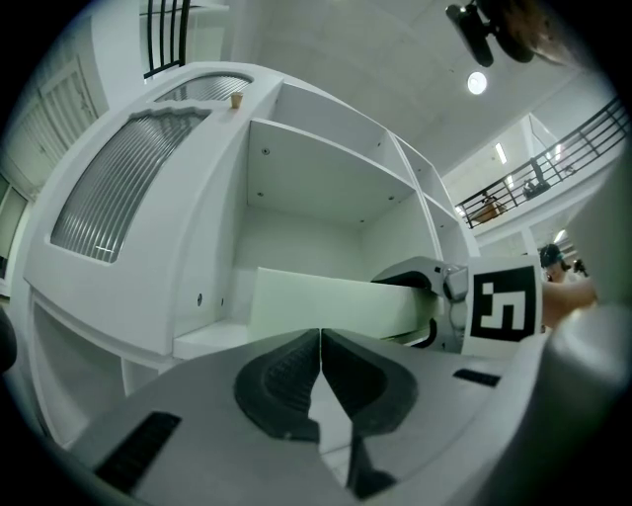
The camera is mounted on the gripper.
Prompt: Compared with the spot at pixel (362, 363), is the spot at pixel (307, 280) farther from the camera? Return a boolean.
Response: true

Prompt: Estimate the camera's range to the spot at pixel (365, 354).
Response: about 2.5 inches

Prompt: Where in the image do you see a shelf, and how far from the camera (in inches)?
Response: (213, 338), 4.5 inches

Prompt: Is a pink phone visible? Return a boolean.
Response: false

